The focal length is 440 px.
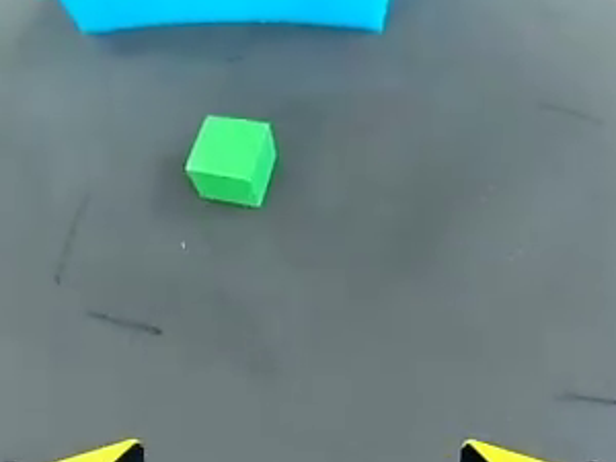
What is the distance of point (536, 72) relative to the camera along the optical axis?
225 millimetres

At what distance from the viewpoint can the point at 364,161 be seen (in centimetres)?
20.5

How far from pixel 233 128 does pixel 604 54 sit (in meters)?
0.254

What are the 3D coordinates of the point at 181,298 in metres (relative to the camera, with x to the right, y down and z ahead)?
(-0.056, 0.029, 0.185)

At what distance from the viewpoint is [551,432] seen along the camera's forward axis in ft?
0.488

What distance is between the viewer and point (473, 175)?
0.199 m

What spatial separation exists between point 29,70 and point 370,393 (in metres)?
0.321

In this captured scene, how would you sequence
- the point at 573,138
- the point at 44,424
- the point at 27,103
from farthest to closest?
the point at 27,103 > the point at 573,138 > the point at 44,424

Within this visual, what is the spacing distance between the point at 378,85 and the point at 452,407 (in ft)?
0.541

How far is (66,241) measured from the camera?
203mm

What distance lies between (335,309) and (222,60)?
0.160m

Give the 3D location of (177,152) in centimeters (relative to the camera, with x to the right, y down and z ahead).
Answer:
(-6.7, -4.2, 21.7)

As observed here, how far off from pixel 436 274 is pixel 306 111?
105mm

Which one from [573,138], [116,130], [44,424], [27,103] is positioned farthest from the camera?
[27,103]

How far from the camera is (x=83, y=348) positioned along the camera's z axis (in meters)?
0.180

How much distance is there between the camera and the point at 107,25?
0.263 metres

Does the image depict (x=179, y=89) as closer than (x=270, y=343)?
No

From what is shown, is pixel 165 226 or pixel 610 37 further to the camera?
pixel 610 37

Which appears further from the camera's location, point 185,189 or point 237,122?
point 185,189

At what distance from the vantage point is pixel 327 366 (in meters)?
0.169

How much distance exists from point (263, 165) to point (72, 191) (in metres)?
0.112

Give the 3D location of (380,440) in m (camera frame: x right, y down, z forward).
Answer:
(0.029, 0.082, 0.155)

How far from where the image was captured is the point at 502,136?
0.207m
